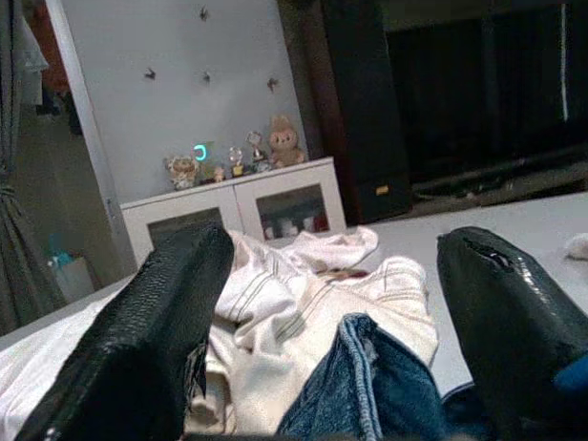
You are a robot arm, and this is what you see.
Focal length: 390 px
When the spot at x=328, y=248 and the spot at x=249, y=208 are compared by camera distance, the farther is the spot at x=249, y=208.
The picture puts the spot at x=280, y=261 at a depth of 0.541 m.
The distance between the camera and the spot at x=10, y=118 comes out to 1.422 m.
The spot at x=385, y=249 is at a depth of 0.721 m.
The Euclidean distance from the spot at x=385, y=249 to the spot at x=306, y=304 measures 0.375 m.
